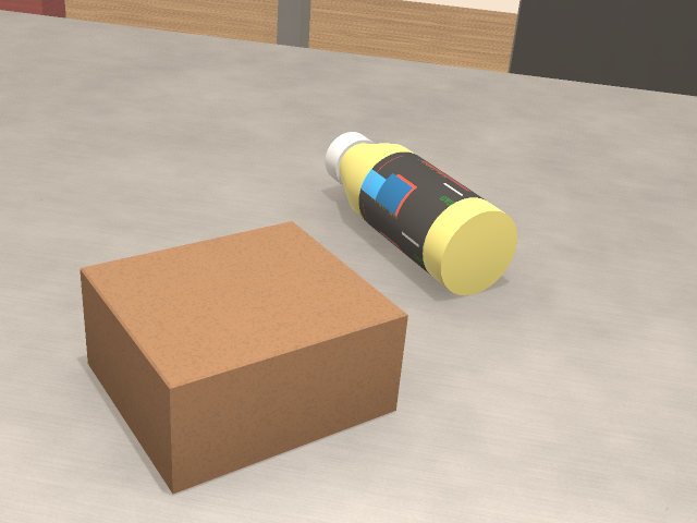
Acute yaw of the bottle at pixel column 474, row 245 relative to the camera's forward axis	32°
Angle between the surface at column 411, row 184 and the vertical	57°
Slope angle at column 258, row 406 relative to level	90°
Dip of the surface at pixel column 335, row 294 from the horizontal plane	0°
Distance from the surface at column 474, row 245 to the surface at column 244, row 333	14.8 cm
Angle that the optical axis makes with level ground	29°
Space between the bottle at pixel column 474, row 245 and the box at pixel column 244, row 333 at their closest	6.4 cm
